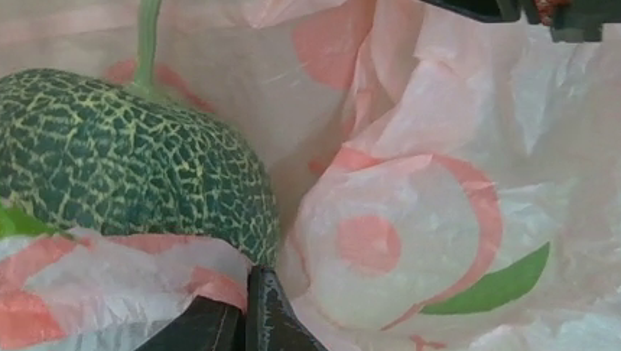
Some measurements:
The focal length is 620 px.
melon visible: yep
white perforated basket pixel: can't see any white perforated basket
